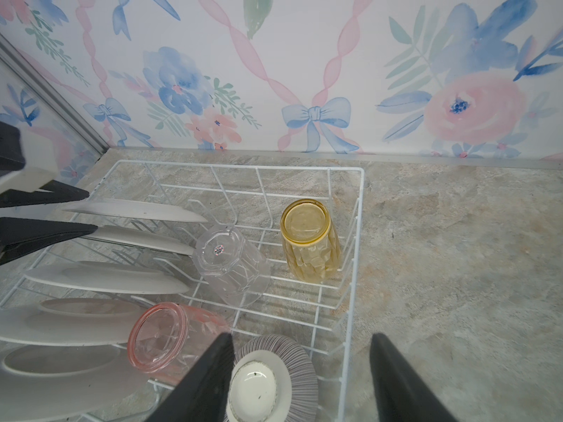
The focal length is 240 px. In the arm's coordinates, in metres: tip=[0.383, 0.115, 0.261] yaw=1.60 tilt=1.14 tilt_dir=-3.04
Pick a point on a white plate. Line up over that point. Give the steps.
White plate: at (78, 321)
Spot straight below the gripper: (334, 389)
Error right in the image ≈ -0.259 m
Error up in the image ≈ 0.054 m
Image right, in the arm's axes = (cos(yaw), sin(yaw)) = (cos(1.60), sin(1.60)) = (-0.029, 1.000)
Image up, in the arm's axes = (-sin(yaw), cos(yaw)) = (-1.000, -0.029)
Move = error right × image right + error up × image up = -0.259 × (-0.029, 1.000) + 0.054 × (-1.000, -0.029) = (-0.046, -0.261) m
Target = tip + move = (0.383, 0.115) + (-0.046, -0.261) = (0.337, -0.146) m
Length of the move = √((-0.046)² + (-0.261)²) = 0.265 m
Lined up before the move (within 0.02 m)? 0.265 ≥ 0.02, so no
